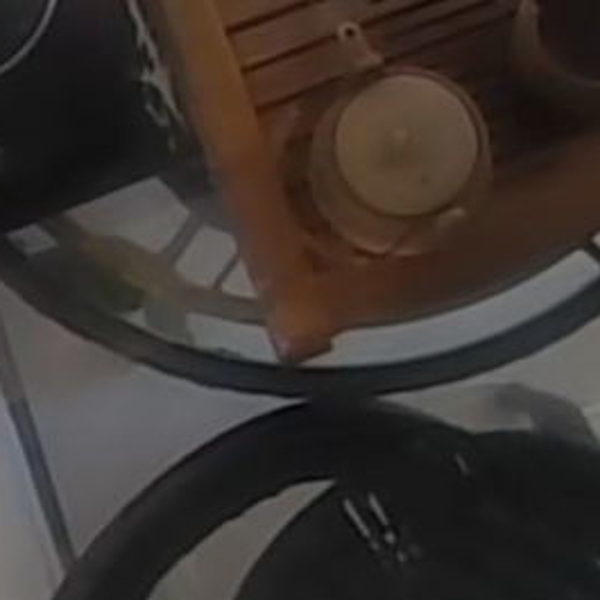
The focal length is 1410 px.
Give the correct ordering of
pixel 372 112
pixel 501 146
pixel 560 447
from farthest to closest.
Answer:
pixel 560 447 > pixel 501 146 > pixel 372 112

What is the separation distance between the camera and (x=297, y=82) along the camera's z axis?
0.76 meters

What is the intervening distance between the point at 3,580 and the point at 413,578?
1.662 ft

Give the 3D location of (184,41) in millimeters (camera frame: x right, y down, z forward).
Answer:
(-64, -143, 772)

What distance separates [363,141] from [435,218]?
52 mm

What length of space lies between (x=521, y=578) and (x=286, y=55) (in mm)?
429

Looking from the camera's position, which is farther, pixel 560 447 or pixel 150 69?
pixel 560 447

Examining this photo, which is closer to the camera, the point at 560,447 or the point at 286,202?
the point at 286,202

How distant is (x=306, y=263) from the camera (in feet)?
2.42

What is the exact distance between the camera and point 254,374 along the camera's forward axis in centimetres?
80.5

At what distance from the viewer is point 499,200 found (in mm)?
749

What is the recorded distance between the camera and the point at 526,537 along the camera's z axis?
98.9 cm

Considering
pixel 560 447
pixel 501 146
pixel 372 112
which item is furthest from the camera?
pixel 560 447

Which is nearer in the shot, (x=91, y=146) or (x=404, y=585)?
(x=91, y=146)

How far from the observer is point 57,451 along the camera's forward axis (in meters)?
1.39

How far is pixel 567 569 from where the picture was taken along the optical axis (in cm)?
98.7

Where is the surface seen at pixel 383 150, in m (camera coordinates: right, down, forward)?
(0.041, -0.074, 0.691)

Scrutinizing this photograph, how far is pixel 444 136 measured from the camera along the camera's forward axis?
27.39 inches

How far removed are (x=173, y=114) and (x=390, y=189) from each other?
14.8cm

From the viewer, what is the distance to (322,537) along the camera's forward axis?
3.280 ft

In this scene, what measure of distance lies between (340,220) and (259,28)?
5.04 inches

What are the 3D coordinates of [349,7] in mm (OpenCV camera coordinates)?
(27, -161, 766)

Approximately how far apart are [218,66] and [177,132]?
0.04m
